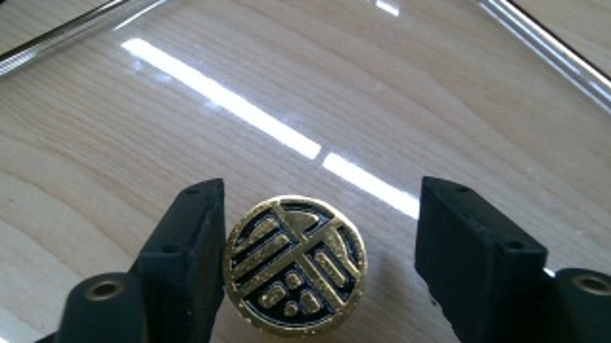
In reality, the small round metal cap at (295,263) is 2.8 cm wide.
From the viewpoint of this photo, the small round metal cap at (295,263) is 8.7 cm away.
